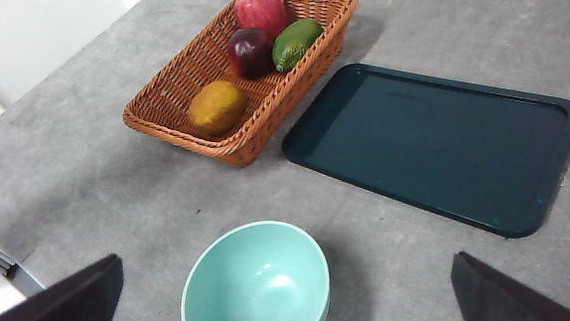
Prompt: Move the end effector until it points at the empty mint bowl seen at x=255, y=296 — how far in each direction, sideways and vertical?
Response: 3 centimeters left, 18 centimeters down

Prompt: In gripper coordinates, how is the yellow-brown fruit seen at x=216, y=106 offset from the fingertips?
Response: 8 centimeters left, 6 centimeters down, 39 centimeters forward

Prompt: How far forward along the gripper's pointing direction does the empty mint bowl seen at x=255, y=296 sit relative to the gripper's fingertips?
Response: 21 centimeters

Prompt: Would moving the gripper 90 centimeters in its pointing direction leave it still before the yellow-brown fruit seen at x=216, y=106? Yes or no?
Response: no

